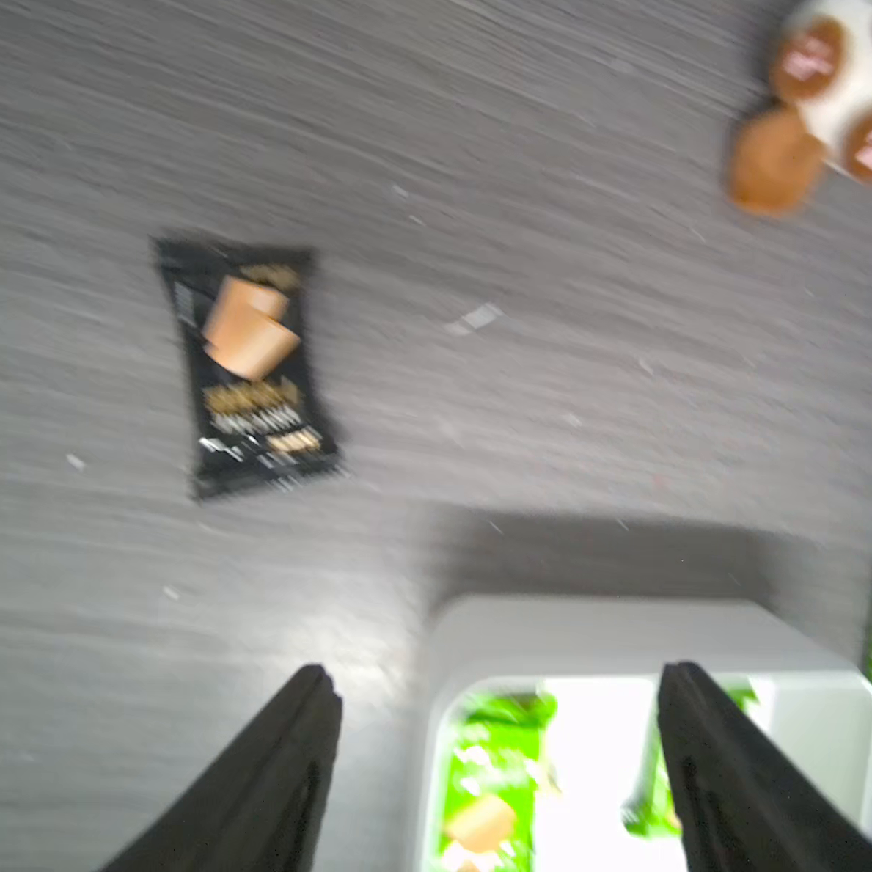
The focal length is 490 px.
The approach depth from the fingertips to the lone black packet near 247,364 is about 0.108 m.
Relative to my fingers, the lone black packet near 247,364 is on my left.
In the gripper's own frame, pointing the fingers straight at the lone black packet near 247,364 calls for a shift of 0.087 m left and 0.023 m up.
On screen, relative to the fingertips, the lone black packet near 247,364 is higher.
